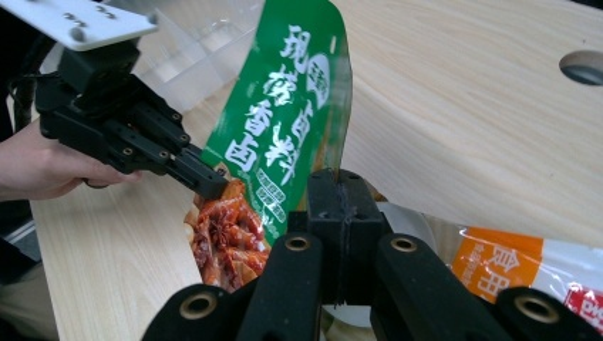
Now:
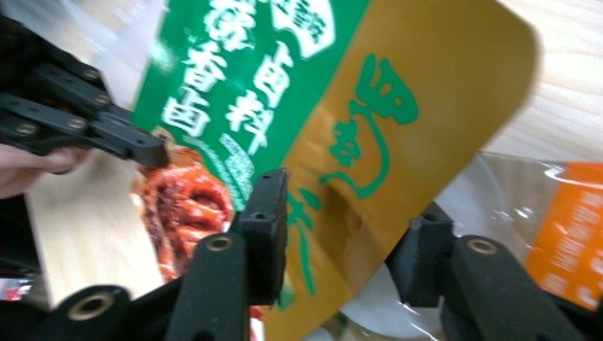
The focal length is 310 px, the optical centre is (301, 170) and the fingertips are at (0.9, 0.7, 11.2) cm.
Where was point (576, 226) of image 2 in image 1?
[471, 262]
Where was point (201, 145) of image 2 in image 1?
[247, 178]
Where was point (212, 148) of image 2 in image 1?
[251, 181]
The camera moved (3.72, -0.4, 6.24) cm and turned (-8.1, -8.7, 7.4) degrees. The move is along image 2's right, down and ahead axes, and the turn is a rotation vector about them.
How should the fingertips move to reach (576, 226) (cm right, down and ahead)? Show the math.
Same point in image 1: (471, 262)
Lens distortion: small
With the camera's turn undone = (471, 262) rotated by (8.1, 8.7, -7.4) degrees = (541, 196)
Parallax in x = 541 - 576 = -35 px
Pixels from centre = 541 - 301 = 240 px
Depth = (focal length × move right - pixels from centre × move ahead) / parallax = (310 × 3.72 - 240 × 6.24) / (-35) = (1153.2 - 1497.6) / (-35) = -344.4 / (-35) = 9.8 cm
Right of the camera = (x - centre x) × depth / focal length = (576 - 301) × 9.8 / 310 = 8.7 cm
Down from the camera = (y - centre y) × depth / focal length = (226 - 170) × 9.8 / 310 = 1.8 cm
Offset = (right, down, depth) - fingertips = (8.7, 1.8, 9.8) - (0.9, 0.7, 11.2) = (7.8, 1.1, -1.4) cm
Is that point where the fingertips would close? no
